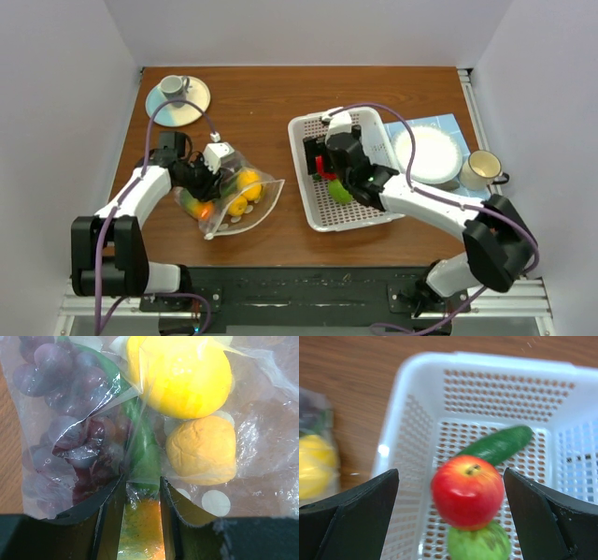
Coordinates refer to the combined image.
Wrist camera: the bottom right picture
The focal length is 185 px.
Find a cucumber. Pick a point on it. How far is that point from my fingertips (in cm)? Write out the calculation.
Where the fingertips would meet: pixel (450, 473), depth ~ 14.9 cm
Cucumber: pixel (500, 444), depth ~ 25.3 cm
Ahead = object depth - fingertip depth = 25.3 - 14.9 = 10.4 cm
Right of the fingertips ~ 6.8 cm
Down from the fingertips ~ -2.7 cm
Straight-line distance = sqrt(ahead**2 + right**2 + down**2) = sqrt(10.4**2 + 6.8**2 + (-2.7)**2) = 12.7 cm
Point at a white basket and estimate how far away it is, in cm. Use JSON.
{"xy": [416, 392], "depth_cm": 23.0}
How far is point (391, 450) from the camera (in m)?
0.193
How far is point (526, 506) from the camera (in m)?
0.105
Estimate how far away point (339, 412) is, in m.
0.317
